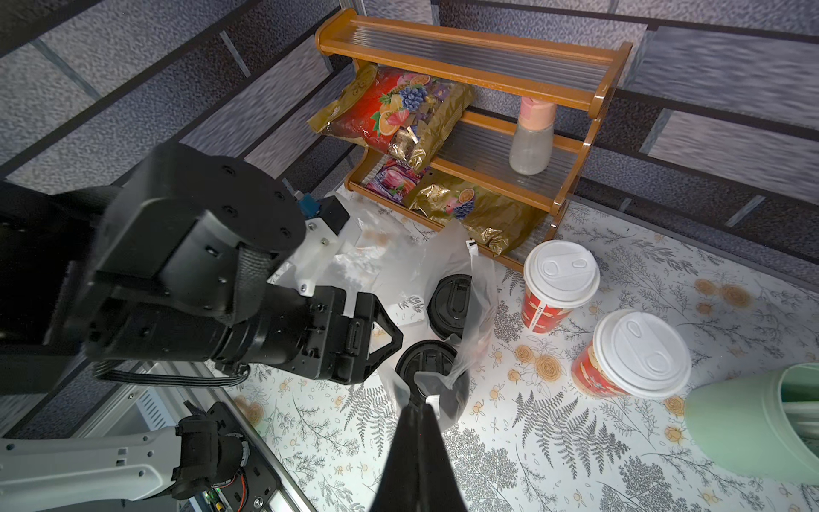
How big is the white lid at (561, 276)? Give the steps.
True size ~ 8.3 cm
Edge pixels: (561, 240), (561, 307)
Size in pixels = 307 - 240 = 67 px
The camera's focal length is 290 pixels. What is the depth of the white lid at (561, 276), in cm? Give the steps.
Depth = focal length * true size / size in pixels = 290 * 8.3 / 67 = 35.9 cm
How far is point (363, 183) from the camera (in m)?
0.730
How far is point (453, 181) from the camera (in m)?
0.623
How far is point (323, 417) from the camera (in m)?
0.499
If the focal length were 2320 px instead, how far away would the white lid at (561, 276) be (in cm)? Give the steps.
Depth = focal length * true size / size in pixels = 2320 * 8.3 / 67 = 287.4 cm
